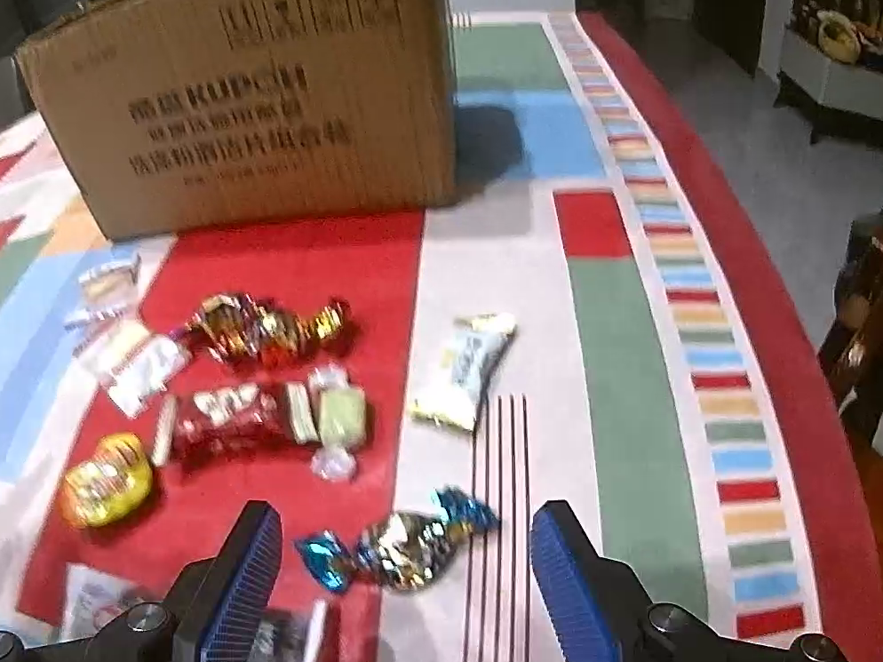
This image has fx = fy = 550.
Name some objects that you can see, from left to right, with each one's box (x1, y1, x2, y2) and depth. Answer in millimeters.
- gold brown wrapped candy: [60, 434, 154, 529]; 189 mm
- red wrapped candy: [154, 381, 318, 471]; 199 mm
- gold brown wrapped candy: [183, 293, 352, 369]; 236 mm
- blue gold wrapped candy: [294, 487, 498, 594]; 163 mm
- green wrapped candy: [319, 386, 367, 451]; 207 mm

